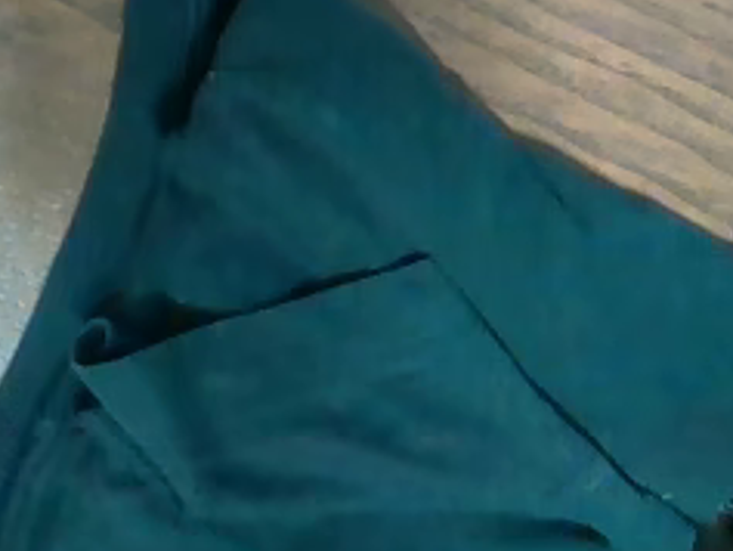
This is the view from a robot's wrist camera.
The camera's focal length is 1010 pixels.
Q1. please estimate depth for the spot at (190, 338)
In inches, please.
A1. That's 11.0 in.

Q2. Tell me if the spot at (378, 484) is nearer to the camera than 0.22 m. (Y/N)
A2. N

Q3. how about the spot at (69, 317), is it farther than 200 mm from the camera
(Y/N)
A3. Y

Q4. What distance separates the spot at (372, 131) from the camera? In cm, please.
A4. Approximately 29.4 cm.

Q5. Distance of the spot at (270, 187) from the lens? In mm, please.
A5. 286 mm or so.

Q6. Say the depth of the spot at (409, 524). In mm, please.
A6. Roughly 300 mm from the viewpoint.

